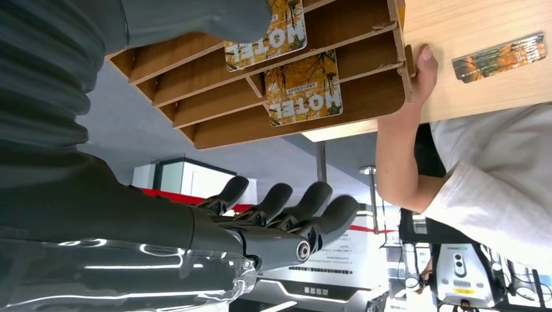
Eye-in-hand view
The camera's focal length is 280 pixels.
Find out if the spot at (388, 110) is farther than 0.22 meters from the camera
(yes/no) No.
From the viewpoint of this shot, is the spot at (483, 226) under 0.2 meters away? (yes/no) No.
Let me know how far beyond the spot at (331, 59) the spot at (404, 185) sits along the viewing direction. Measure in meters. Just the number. 0.227
